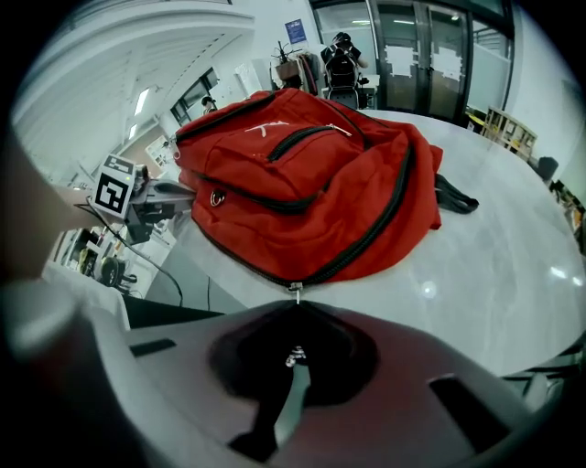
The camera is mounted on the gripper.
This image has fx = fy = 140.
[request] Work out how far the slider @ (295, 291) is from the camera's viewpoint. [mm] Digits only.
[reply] 118
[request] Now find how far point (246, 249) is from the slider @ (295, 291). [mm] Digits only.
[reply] 63
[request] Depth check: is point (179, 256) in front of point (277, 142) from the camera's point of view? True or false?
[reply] False
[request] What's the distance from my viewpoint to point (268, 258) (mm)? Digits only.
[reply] 127
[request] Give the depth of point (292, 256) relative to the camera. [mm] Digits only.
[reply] 116
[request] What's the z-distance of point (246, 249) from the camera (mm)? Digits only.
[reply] 136
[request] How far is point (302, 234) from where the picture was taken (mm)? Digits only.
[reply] 118
